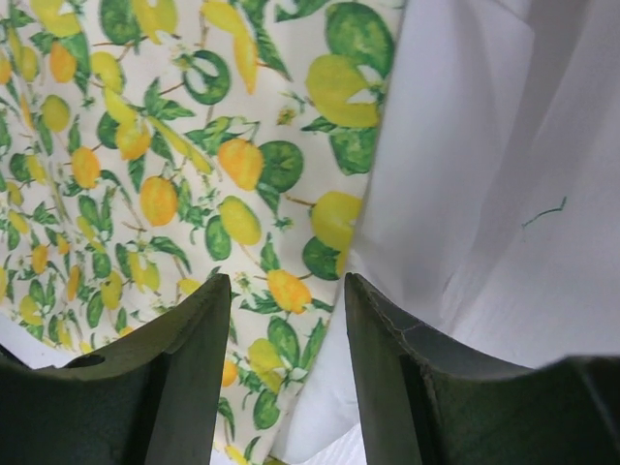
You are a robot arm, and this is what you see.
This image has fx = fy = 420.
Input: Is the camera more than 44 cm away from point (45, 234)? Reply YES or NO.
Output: NO
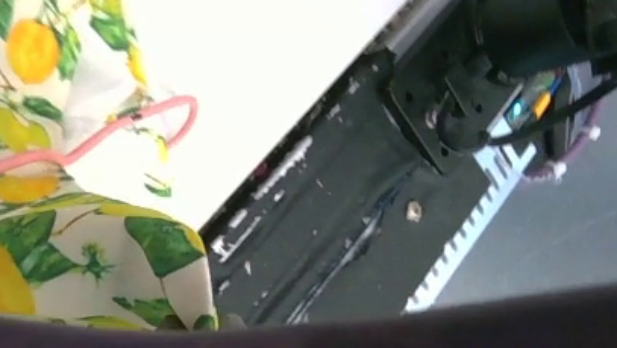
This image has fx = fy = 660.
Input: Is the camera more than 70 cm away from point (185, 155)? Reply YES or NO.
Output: NO
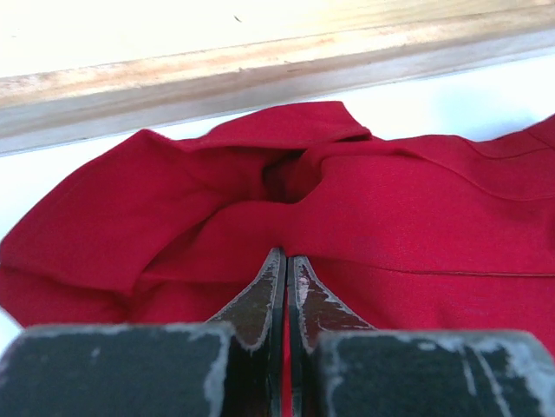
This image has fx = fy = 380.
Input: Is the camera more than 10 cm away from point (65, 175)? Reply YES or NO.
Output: YES
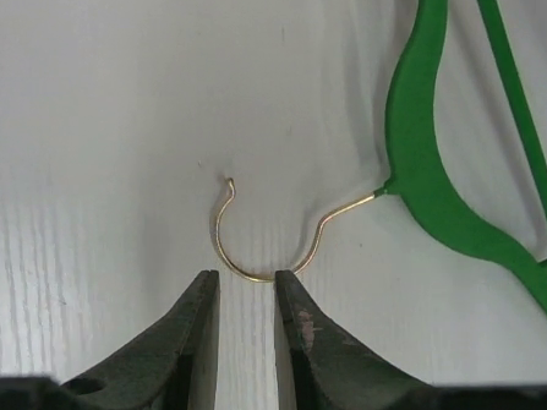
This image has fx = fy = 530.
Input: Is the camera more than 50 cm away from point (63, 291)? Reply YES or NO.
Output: NO
